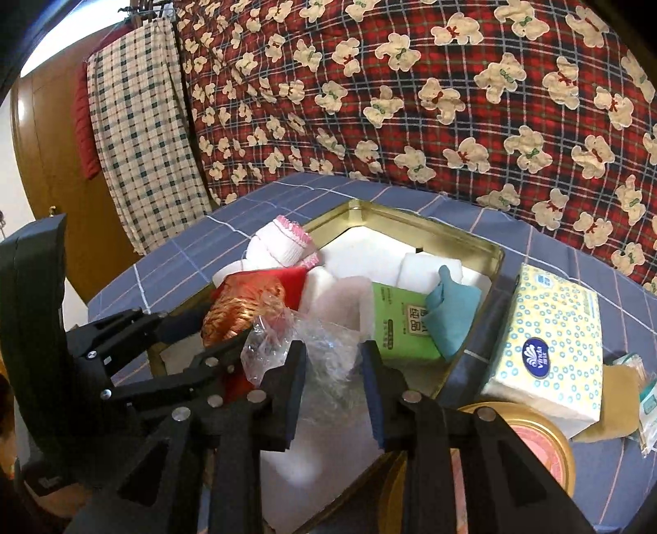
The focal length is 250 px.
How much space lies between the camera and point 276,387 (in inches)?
3.27

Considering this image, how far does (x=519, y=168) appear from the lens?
0.865 ft

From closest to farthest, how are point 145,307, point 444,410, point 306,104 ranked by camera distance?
1. point 444,410
2. point 145,307
3. point 306,104

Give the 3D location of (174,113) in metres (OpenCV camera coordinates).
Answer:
(-0.561, -0.603, 0.616)

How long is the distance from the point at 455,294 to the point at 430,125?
0.304m

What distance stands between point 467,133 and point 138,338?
0.440m

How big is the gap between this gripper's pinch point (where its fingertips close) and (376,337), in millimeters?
29

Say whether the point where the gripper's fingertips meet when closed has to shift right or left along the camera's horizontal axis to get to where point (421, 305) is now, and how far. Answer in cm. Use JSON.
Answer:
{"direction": "right", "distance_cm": 5.8}

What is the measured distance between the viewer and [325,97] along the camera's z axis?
0.384 m

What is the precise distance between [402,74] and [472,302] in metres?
0.347

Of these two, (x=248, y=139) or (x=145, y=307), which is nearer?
(x=145, y=307)

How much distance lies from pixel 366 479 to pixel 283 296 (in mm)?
123

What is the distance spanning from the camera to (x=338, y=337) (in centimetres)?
12.1

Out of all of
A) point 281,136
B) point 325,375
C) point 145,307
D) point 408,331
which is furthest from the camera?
point 281,136

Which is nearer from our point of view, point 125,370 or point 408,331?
point 408,331

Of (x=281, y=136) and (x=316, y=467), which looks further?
(x=281, y=136)

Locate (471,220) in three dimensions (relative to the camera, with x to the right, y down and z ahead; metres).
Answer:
(0.207, -0.093, 0.326)

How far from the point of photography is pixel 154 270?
340mm

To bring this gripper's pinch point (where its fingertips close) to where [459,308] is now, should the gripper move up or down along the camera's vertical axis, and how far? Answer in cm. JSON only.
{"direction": "up", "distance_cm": 2.0}

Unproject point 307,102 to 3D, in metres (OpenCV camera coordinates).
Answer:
(-0.048, -0.362, 0.413)

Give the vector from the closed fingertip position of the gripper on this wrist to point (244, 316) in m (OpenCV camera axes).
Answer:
(-0.055, -0.016, 0.020)

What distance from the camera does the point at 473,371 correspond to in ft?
0.547

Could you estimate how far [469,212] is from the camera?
34.2cm

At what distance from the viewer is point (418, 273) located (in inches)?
8.60

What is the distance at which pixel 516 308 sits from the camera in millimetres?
145

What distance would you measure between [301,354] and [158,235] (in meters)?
1.038

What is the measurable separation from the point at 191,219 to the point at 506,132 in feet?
3.379
